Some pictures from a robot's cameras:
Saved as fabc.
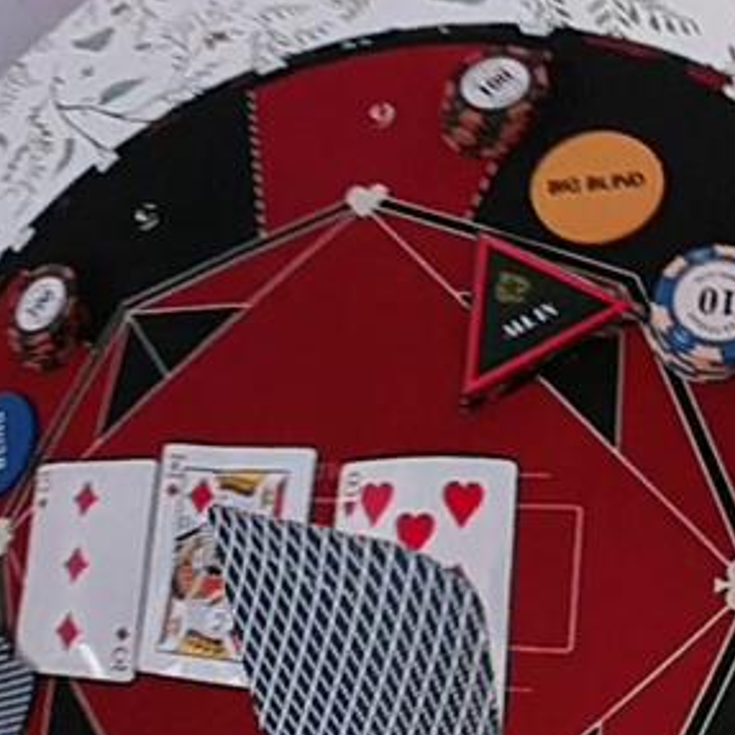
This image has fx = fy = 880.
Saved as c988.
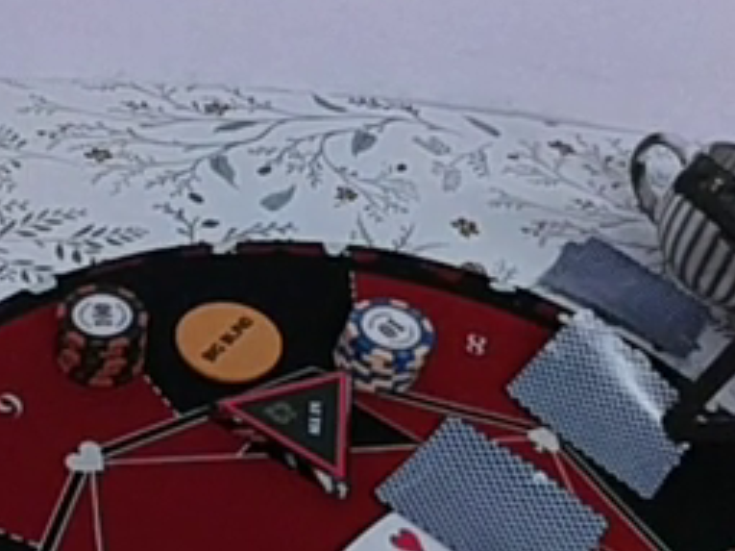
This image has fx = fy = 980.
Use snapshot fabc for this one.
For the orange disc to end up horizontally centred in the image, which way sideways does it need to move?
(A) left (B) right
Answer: A
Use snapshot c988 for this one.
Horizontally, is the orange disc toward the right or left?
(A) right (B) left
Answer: B
